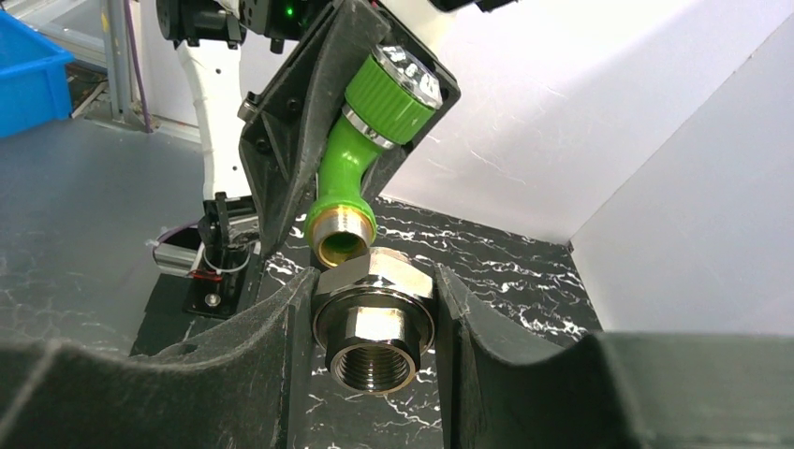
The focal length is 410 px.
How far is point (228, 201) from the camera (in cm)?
51.2
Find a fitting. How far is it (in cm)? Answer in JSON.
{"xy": [373, 304], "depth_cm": 11.7}
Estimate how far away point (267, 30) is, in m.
0.29
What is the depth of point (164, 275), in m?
0.57
